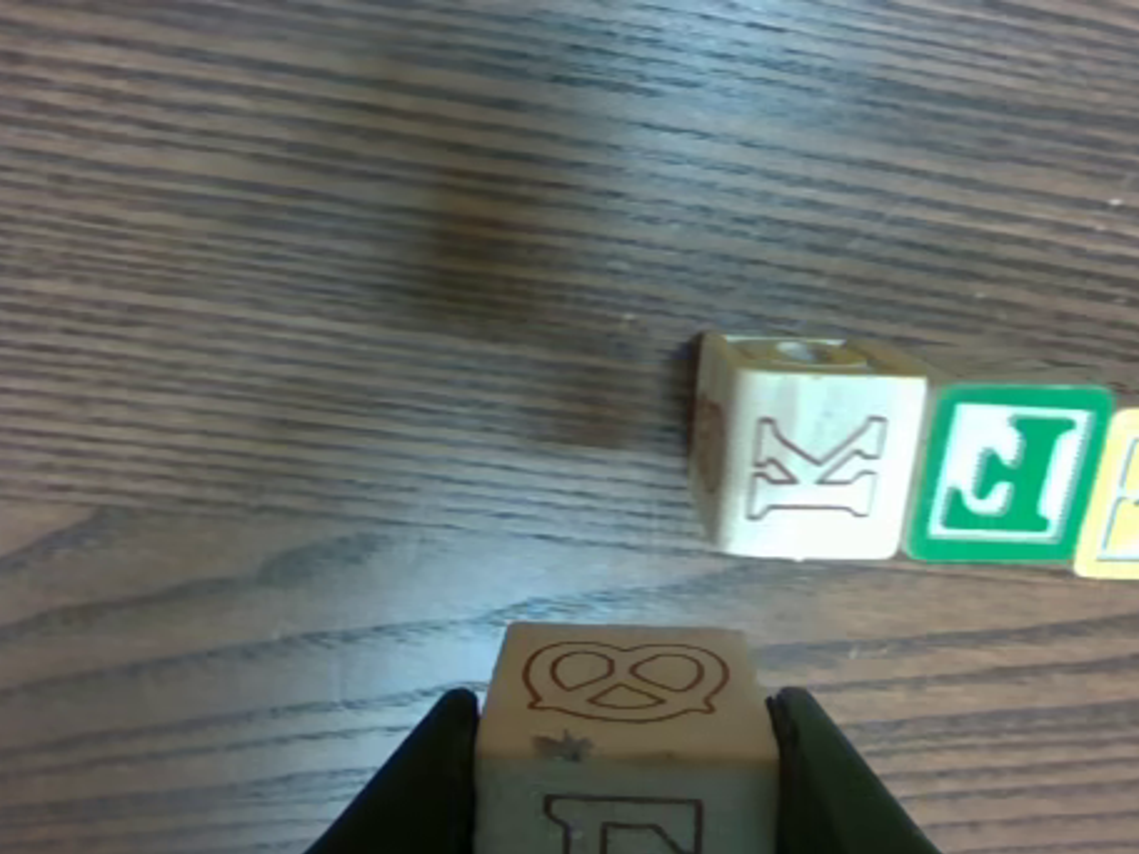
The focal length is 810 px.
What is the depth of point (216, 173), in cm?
13.0
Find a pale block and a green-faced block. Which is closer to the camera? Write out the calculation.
Pale block: at (625, 757), depth ≈ 7.9 cm
Green-faced block: at (1015, 435), depth ≈ 12.4 cm
Comparison: 7.9 < 12.4
Closer to the camera: pale block
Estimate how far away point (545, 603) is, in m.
0.160
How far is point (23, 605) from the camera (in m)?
0.151
